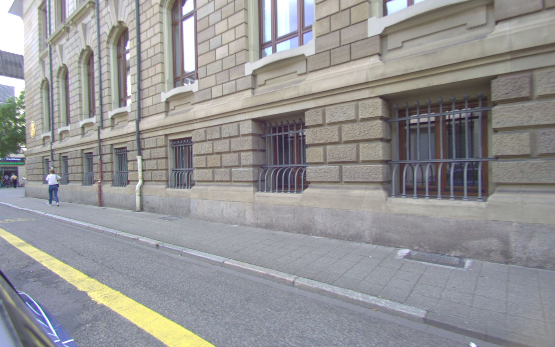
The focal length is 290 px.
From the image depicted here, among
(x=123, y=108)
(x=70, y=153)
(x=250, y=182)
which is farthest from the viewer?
(x=70, y=153)

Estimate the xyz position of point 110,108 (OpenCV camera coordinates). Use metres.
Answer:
(-7.21, -2.77, 12.78)

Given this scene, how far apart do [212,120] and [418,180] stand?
5.48 metres

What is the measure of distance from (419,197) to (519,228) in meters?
1.36

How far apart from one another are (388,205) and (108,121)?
12.3 meters

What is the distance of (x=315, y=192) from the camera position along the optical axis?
6.07 meters

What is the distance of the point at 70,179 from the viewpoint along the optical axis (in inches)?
620

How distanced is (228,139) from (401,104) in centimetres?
440

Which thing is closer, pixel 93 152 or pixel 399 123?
pixel 399 123

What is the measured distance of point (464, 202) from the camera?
4.43 m

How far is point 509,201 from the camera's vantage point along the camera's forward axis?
4057mm

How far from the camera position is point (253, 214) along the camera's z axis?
7153 mm

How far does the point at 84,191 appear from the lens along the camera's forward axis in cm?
1430

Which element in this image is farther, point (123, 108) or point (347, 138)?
point (123, 108)

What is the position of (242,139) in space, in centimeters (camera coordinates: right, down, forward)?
(-79, -83, 744)

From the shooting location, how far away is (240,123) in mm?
7469

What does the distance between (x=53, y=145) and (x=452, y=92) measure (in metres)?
20.7

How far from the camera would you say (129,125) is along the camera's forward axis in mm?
11485

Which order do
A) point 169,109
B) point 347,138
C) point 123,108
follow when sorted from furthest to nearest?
point 123,108
point 169,109
point 347,138

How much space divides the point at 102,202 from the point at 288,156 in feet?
30.8

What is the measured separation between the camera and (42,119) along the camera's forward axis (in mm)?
19311

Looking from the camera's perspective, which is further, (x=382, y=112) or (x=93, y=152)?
(x=93, y=152)

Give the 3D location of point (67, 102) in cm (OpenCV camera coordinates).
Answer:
(-1232, -408, 1730)
